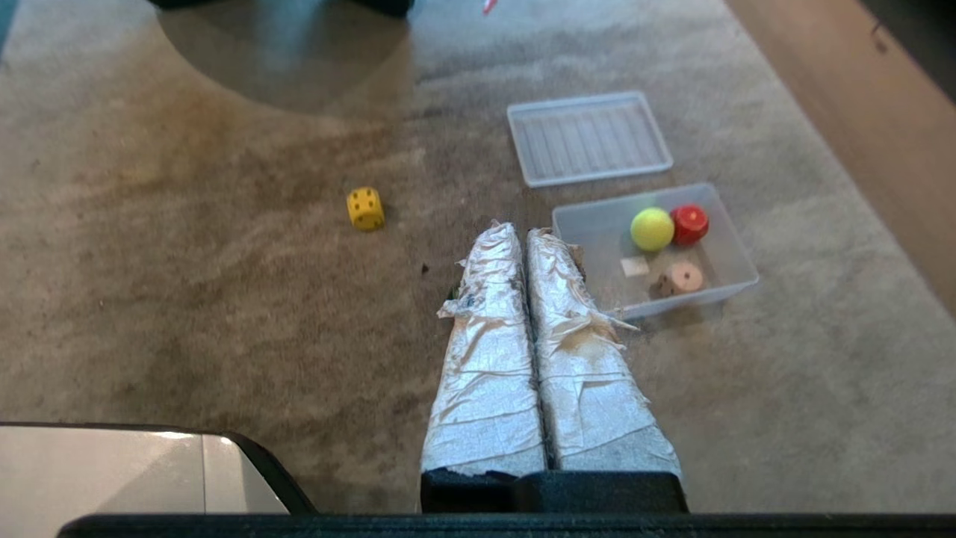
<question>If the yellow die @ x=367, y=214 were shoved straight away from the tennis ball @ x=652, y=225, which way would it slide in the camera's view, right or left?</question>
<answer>left</answer>
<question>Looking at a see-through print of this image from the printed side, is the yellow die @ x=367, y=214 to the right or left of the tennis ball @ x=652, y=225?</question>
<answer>left</answer>
